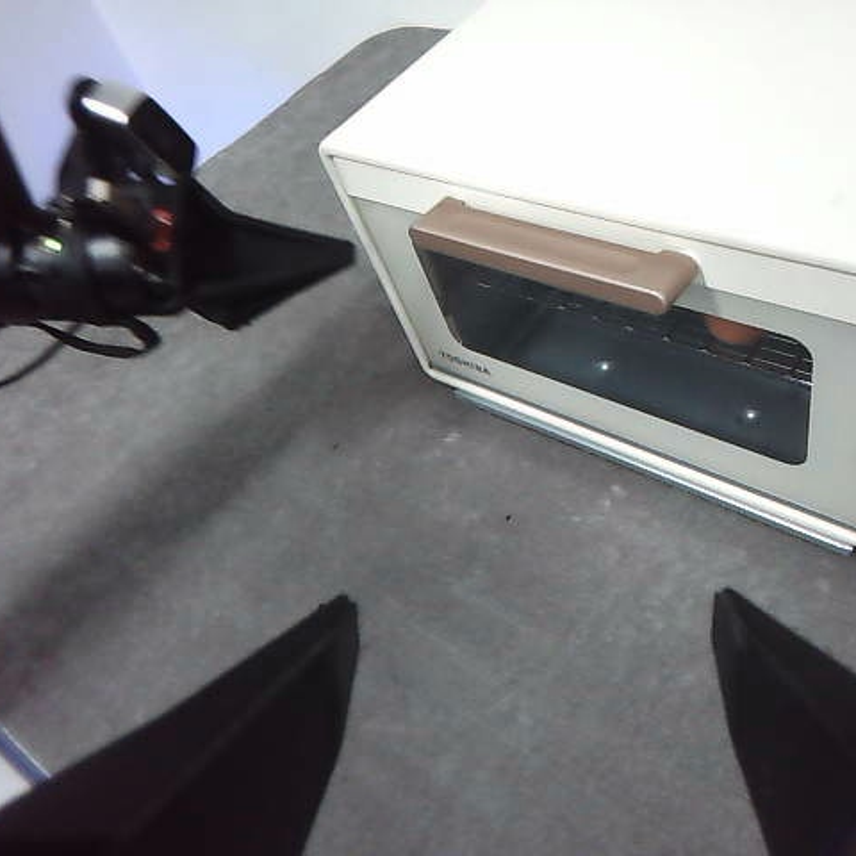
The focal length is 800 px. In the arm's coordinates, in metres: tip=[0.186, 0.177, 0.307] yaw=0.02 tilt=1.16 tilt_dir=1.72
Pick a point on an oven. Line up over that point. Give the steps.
Oven: pixel (696, 161)
Spot straight below the gripper: below the picture
Offset right in the picture: about 0.049 m
Offset up in the picture: about 0.244 m
Picture right, in the arm's axes = (cos(yaw), sin(yaw)) = (cos(0.02), sin(0.02)) = (1.000, 0.020)
Picture up, in the arm's axes = (-sin(yaw), cos(yaw)) = (-0.020, 1.000)
Move = offset right * picture right + offset up * picture up = 0.049 * (1.000, 0.020) + 0.244 * (-0.020, 1.000) = (0.044, 0.245) m
Goal = tip + move = (0.186, 0.177) + (0.044, 0.245) = (0.230, 0.422) m
Length of the move = sqrt(0.044^2 + 0.245^2) = 0.249 m
Lined up to begin with (within 0.02 m)? 0.249 >= 0.02, so no
